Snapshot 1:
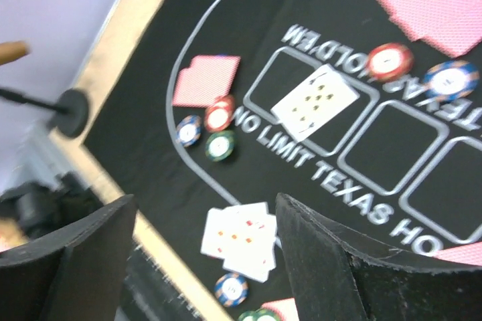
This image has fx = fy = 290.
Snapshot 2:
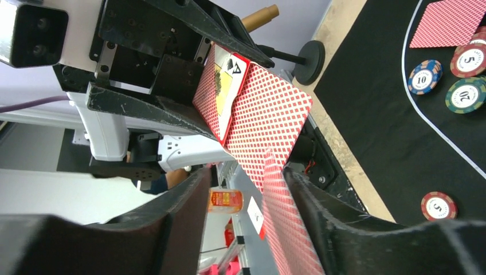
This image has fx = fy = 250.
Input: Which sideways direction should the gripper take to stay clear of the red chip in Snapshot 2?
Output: left
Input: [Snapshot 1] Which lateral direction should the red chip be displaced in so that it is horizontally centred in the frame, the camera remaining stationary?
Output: left
